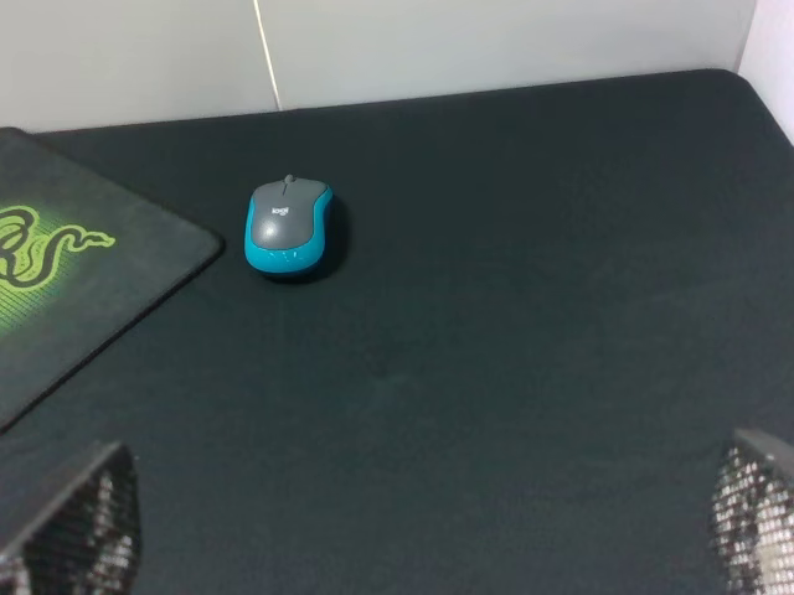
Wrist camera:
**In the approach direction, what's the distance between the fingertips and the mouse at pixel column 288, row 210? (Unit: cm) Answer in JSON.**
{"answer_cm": 38.8}

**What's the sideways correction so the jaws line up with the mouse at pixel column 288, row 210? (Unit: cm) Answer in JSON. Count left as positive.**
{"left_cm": 6.5}

